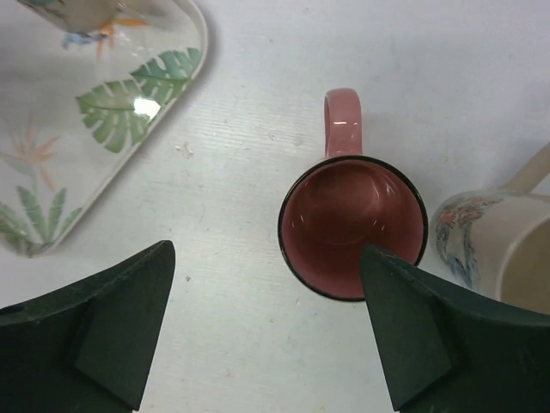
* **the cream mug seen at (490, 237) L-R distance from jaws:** 13 centimetres right.
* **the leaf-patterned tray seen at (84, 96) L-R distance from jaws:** 18 centimetres left.
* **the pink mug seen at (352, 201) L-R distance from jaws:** 7 centimetres right.
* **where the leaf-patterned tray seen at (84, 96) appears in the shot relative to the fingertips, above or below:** Above.
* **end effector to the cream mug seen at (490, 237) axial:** 3 centimetres.
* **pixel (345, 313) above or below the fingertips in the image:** Below.
